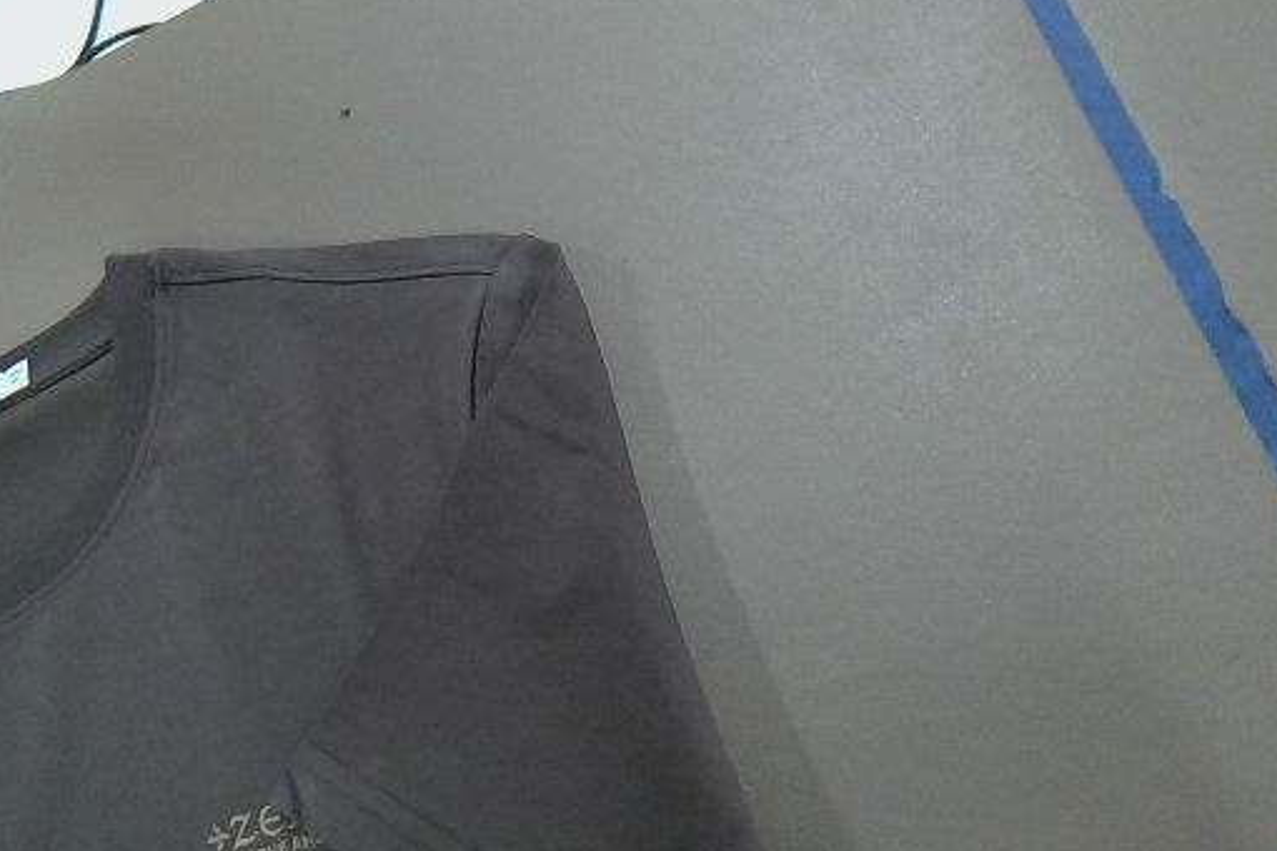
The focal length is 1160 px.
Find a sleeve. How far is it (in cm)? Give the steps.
Pixel: (514, 762)
Opposite edges: (288, 811), (695, 676)
Apparent size = sqrt((695 - 288)^2 + (811 - 676)^2) = 429 px
Physical size: about 12.9 cm
Distance from the camera = focal length * physical size / apparent size = 1160 * 12.9 / 429 = 34.9 cm
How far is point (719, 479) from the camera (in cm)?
33.5
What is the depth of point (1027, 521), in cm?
30.7
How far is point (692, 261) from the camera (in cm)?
35.4
